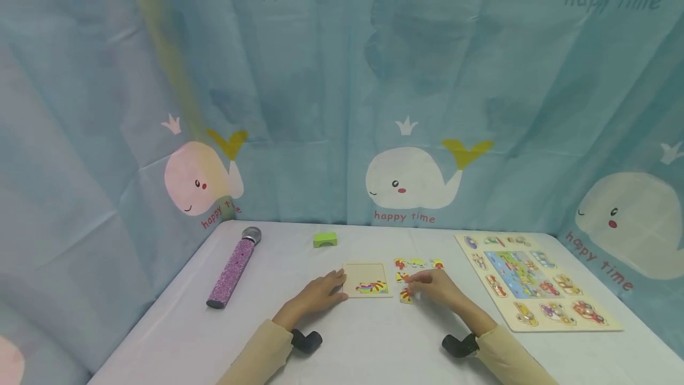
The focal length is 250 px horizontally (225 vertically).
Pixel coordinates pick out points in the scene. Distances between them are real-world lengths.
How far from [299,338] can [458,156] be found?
553 mm

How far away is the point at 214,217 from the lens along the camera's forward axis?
724 millimetres

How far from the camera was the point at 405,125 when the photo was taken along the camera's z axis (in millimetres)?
589

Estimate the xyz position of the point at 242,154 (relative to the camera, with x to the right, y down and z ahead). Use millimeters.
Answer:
(-270, -108, 630)

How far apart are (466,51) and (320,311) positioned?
633mm

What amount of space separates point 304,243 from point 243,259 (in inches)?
6.32

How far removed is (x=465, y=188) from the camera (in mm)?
671

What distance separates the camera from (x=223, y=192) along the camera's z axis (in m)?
0.752

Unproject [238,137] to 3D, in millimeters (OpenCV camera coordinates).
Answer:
(-269, -148, 607)

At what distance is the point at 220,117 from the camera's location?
58.5 cm

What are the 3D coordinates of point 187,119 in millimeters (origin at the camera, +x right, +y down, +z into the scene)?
(-383, -193, 589)

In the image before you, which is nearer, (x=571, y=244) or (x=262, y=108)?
(x=262, y=108)

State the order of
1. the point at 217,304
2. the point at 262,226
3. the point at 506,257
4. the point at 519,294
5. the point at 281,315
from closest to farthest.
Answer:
the point at 281,315 < the point at 217,304 < the point at 519,294 < the point at 506,257 < the point at 262,226

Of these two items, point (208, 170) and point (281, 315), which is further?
point (208, 170)

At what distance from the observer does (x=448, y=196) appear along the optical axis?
69.1 centimetres

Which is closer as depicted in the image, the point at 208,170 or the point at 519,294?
the point at 519,294

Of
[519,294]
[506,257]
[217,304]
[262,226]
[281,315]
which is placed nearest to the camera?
[281,315]

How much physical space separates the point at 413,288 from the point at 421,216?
280 millimetres

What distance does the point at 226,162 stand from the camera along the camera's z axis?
65.0cm

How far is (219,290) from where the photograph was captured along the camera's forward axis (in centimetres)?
50.7

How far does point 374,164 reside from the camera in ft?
2.124

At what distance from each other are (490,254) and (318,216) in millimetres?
487

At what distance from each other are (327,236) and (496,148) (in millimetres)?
494
